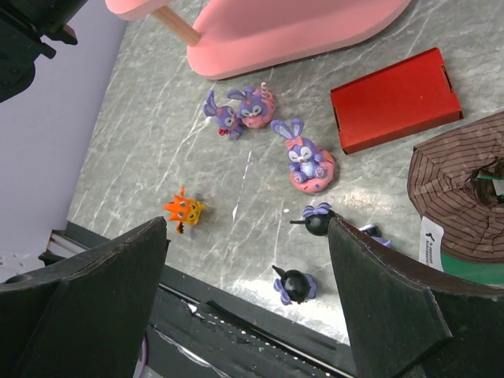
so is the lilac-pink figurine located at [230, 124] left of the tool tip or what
Yes.
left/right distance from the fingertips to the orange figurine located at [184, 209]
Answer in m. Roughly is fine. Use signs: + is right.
-0.10
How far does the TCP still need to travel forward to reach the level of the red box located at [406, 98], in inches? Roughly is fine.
9
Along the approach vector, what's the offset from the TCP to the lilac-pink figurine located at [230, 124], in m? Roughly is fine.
0.29
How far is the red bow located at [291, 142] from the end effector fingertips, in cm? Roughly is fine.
25
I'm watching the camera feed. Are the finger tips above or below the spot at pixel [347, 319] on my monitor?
Above.
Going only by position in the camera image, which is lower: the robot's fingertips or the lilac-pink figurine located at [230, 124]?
The robot's fingertips.
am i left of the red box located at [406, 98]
Yes.
